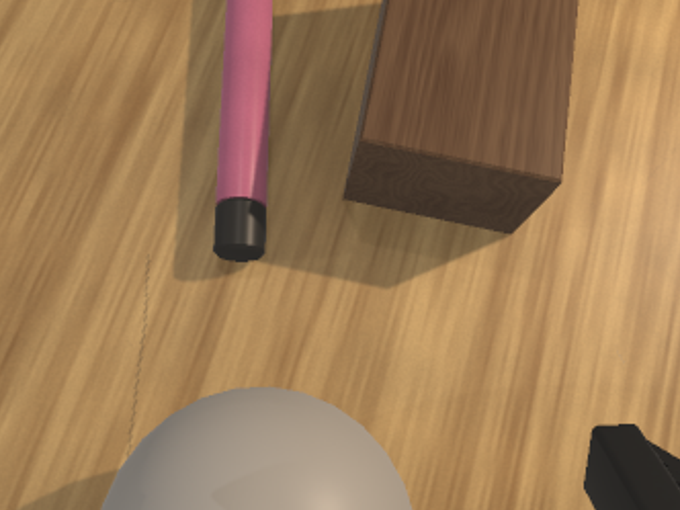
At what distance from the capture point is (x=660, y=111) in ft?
0.783

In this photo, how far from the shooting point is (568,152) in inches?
9.08

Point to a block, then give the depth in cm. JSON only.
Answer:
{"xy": [468, 78], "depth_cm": 18.9}

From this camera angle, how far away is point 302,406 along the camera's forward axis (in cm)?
15.0

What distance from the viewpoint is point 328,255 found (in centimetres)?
21.3

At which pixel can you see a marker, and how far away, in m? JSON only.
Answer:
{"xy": [246, 70], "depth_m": 0.212}

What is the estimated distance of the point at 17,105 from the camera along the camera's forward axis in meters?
0.217

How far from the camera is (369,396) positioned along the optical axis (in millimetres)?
202

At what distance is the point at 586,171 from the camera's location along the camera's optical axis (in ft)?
0.753

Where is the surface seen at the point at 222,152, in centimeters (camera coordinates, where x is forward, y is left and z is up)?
(20.7, 3.3, 2.9)

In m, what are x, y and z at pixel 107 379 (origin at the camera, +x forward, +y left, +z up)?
(0.196, 0.062, -0.033)

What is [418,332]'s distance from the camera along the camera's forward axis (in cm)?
20.9
